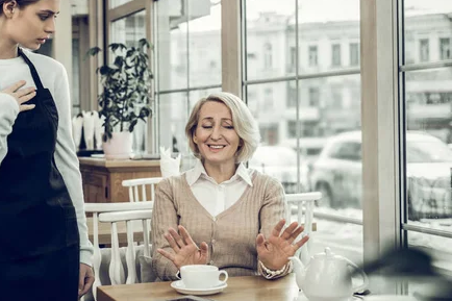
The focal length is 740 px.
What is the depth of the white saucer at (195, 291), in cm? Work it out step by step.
Edge pixels: (170, 284), (227, 287)
Actual span ≈ 15.5 cm
Apparent span = √((227 − 170)² + (287 − 284)²) = 57 px
Distance = focal length × actual span / apparent span = 740 × 15.5 / 57 = 201.2 cm
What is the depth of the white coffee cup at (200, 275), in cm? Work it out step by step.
Edge pixels: (180, 276), (228, 276)
Actual span ≈ 13.0 cm
Apparent span = 228 − 180 = 48 px
Distance = focal length × actual span / apparent span = 740 × 13.0 / 48 = 200.4 cm
